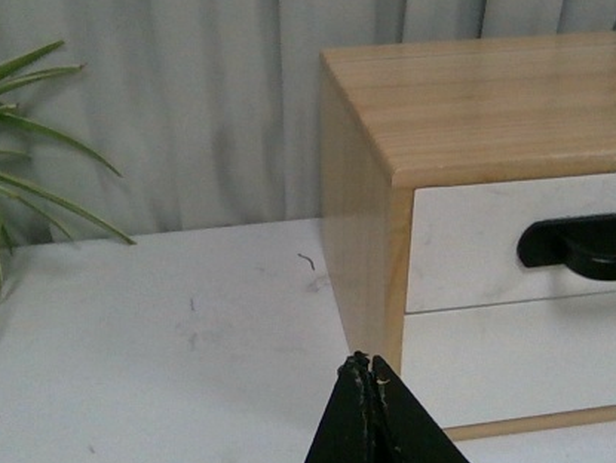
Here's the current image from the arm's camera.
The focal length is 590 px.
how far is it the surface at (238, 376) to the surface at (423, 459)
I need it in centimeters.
41.0 centimeters.

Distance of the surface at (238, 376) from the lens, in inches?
18.4 inches.

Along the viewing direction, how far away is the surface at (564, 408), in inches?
15.9 inches.

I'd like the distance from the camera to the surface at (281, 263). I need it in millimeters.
609 millimeters.

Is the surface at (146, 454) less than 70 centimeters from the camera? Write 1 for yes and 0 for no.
1

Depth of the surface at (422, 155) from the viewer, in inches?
12.0 inches.

